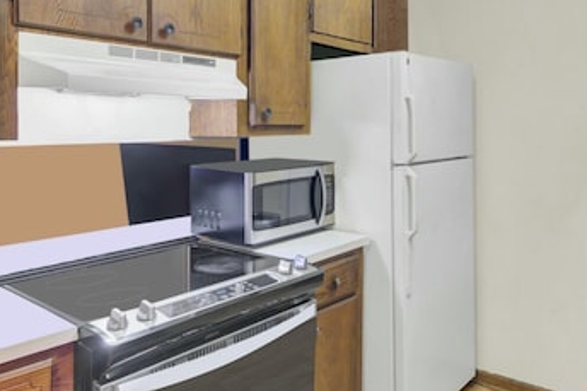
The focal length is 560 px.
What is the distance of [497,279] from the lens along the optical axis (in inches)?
109

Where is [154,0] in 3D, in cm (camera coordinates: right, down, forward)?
(-45, -64, 186)

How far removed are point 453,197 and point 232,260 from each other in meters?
1.12

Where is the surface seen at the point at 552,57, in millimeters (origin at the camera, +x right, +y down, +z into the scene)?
(1216, -648, 2470)

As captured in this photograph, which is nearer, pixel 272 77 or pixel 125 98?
pixel 125 98

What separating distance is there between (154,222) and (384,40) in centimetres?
141

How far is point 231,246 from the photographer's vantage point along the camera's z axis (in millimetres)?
2164

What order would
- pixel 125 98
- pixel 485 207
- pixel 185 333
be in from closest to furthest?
1. pixel 185 333
2. pixel 125 98
3. pixel 485 207

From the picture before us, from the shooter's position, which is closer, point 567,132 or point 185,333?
point 185,333

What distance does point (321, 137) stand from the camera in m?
2.52

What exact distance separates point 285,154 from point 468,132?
0.90 m

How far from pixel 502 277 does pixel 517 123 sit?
2.54 feet

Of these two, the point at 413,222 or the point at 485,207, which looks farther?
the point at 485,207

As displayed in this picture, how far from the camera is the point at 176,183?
8.72 feet

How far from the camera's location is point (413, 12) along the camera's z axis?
2941mm

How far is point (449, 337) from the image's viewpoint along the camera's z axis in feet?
8.66

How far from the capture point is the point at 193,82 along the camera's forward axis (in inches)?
76.0

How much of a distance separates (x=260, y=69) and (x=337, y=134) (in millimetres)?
462

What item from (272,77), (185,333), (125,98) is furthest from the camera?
(272,77)

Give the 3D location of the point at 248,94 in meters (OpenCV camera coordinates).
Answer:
(-0.17, -0.39, 2.19)

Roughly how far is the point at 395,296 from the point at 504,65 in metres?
1.25

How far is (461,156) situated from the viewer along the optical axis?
8.64 ft

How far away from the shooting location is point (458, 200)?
2624 millimetres
